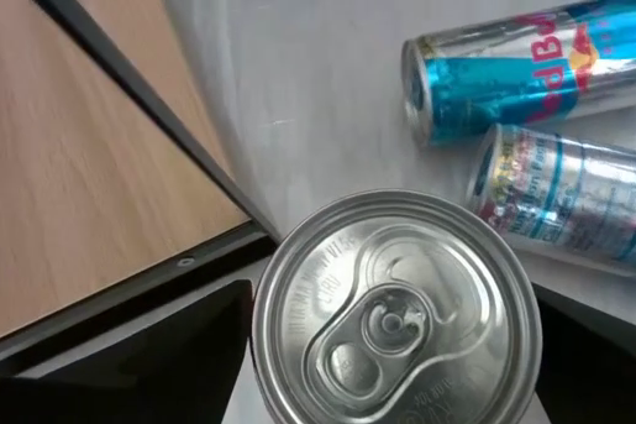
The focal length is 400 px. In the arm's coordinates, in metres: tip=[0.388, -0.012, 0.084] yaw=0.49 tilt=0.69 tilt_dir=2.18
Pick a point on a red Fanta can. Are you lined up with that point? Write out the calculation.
Red Fanta can: pixel (394, 328)
Where the gripper would land if lowered vertically: (375, 296)
Error right in the image ≈ 0.003 m
Error up in the image ≈ -0.011 m
Image right, in the arm's axes = (cos(yaw), sin(yaw)) = (cos(0.49), sin(0.49)) = (0.882, 0.471)
Image up, in the arm's axes = (-sin(yaw), cos(yaw)) = (-0.471, 0.882)
Move = error right * image right + error up * image up = 0.003 * (0.882, 0.471) + (-0.011) * (-0.471, 0.882) = (0.008, -0.008) m
Goal = tip + move = (0.388, -0.012) + (0.008, -0.008) = (0.396, -0.020) m
Length of the move = sqrt(0.008^2 + (-0.008)^2) = 0.011 m
Lined up (within 0.02 m)? 0.011 < 0.02, so yes
